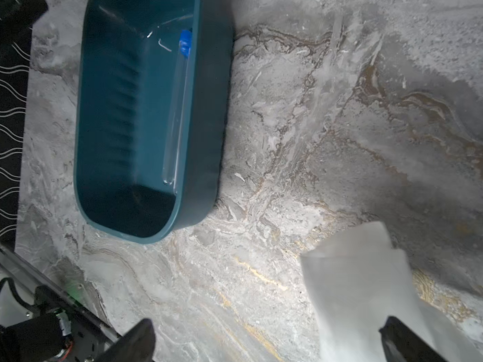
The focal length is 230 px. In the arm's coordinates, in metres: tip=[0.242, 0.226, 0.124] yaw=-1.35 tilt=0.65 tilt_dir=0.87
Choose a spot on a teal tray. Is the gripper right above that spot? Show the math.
Teal tray: at (128, 204)
Where the gripper would land: (327, 269)
Offset right in the picture ≈ -0.239 m
Offset up in the picture ≈ 0.051 m
Picture right, in the arm's axes = (cos(yaw), sin(yaw)) = (cos(-1.35), sin(-1.35)) = (0.219, -0.976)
Picture up, in the arm's axes = (-sin(yaw), cos(yaw)) = (0.976, 0.219)
Move = offset right · picture right + offset up · picture up = -0.239 · (0.219, -0.976) + 0.051 · (0.976, 0.219) = (-0.003, 0.244) m
Target = tip + move = (0.242, 0.226) + (-0.003, 0.244) = (0.239, 0.470) m
Length of the move = √((-0.003)² + 0.244²) = 0.244 m
Lined up (within 0.02 m)? 0.244 ≥ 0.02, so no
